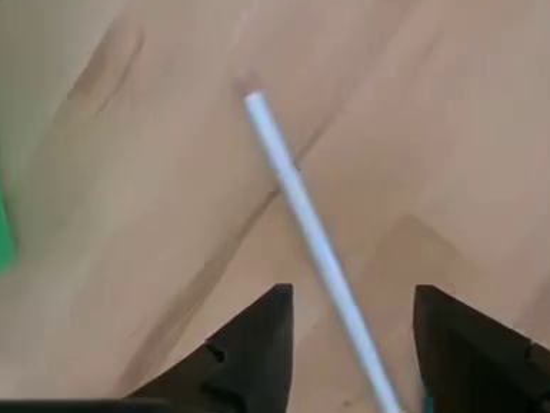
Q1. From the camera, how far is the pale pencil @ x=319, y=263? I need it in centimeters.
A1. 19.2 centimeters.

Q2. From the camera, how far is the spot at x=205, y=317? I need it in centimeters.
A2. 20.2 centimeters.

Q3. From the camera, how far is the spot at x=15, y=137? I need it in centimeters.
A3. 20.1 centimeters.

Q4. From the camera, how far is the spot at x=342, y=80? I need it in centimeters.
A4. 18.5 centimeters.

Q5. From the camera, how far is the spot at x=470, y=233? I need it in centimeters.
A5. 18.7 centimeters.

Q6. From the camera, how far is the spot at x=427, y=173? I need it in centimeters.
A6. 18.5 centimeters.

